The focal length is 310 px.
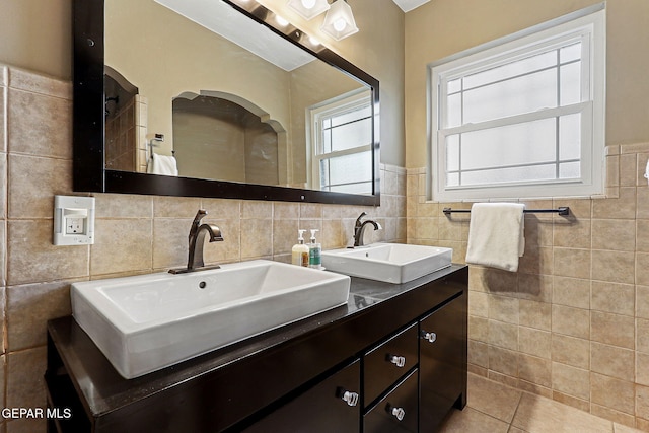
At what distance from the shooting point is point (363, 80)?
1.79 meters

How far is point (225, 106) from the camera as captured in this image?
1.16 metres

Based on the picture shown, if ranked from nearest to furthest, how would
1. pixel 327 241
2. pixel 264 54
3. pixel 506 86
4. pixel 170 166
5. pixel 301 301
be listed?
pixel 301 301 < pixel 170 166 < pixel 264 54 < pixel 327 241 < pixel 506 86

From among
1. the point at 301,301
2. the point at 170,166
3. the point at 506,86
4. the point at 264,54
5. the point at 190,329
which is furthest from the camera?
the point at 506,86

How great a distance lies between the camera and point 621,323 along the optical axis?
1.47 metres

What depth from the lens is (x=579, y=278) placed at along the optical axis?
157 centimetres

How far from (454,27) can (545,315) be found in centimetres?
182

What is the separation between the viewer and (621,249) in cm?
146

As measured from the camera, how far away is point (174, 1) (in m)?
1.01

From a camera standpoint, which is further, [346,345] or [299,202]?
[299,202]

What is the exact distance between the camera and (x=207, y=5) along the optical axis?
1.10 m

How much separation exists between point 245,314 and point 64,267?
1.77 feet

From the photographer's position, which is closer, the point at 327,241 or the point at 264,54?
the point at 264,54

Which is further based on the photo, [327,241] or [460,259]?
[460,259]

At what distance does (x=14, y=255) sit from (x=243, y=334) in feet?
1.94

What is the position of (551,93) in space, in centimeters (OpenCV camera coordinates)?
(129, -70, 175)

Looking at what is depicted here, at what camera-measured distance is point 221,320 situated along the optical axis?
585 millimetres

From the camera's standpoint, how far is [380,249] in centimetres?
170

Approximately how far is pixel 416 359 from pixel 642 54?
68.1 inches

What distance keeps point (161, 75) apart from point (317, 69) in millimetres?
787

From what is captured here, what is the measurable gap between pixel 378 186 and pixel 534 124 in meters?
0.97

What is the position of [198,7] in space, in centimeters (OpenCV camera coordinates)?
(-44, -73, 108)

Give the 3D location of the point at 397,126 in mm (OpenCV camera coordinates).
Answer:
(497, -619, 2105)
